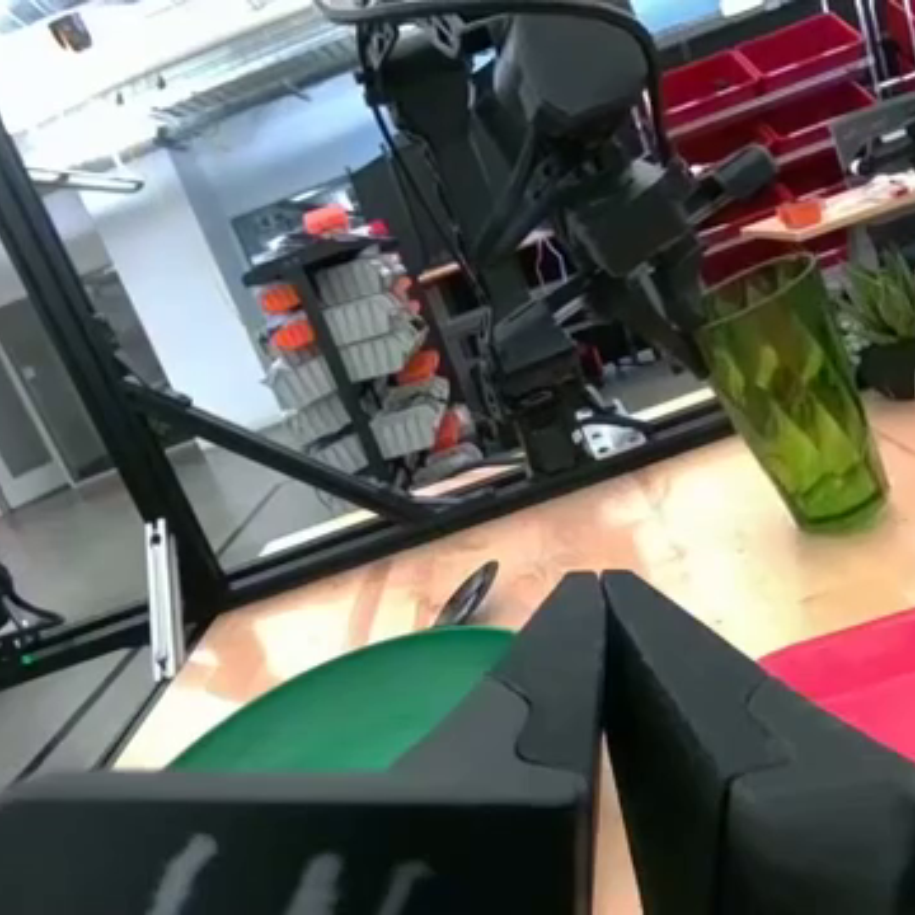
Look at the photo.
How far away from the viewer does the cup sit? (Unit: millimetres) About 489 mm
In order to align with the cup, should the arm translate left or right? Right
